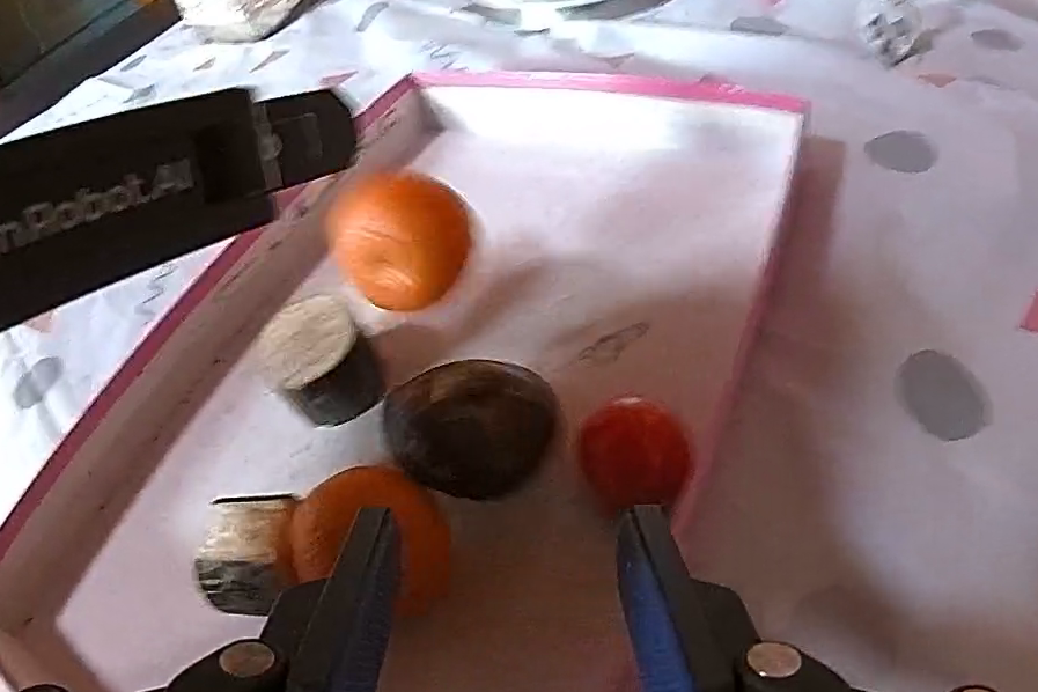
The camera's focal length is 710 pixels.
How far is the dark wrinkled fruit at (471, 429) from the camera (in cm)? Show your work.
Actual span ≈ 4.4 cm
Endpoints: (384, 429), (554, 429)
Span in pixels = 554 - 384 = 170 px
Distance from the camera = focal length × actual span / span in pixels = 710 × 4.4 / 170 = 18.4 cm
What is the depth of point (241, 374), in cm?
24.7
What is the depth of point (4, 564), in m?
0.184
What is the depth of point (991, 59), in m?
0.289
